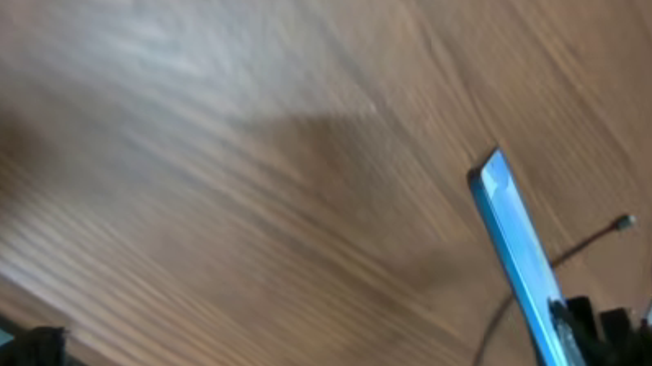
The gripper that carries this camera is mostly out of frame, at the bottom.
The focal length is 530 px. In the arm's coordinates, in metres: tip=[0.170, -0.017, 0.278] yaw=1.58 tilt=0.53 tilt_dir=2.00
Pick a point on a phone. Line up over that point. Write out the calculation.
Phone: at (492, 180)
Going straight down, the gripper lands at: (115, 122)
Offset right in the picture ≈ 0.162 m
Offset up in the picture ≈ -0.016 m
Picture right, in the arm's axes = (cos(yaw), sin(yaw)) = (cos(1.58), sin(1.58)) = (-0.009, 1.000)
Picture up, in the arm's axes = (-sin(yaw), cos(yaw)) = (-1.000, -0.009)
Move = offset right × picture right + offset up × picture up = 0.162 × (-0.009, 1.000) + (-0.016) × (-1.000, -0.009) = (0.015, 0.162) m
Goal = tip + move = (0.170, -0.017) + (0.015, 0.162) = (0.185, 0.145) m
Length of the move = √(0.015² + 0.162²) = 0.163 m
Already lined up (within 0.02 m)? 0.163 ≥ 0.02, so no
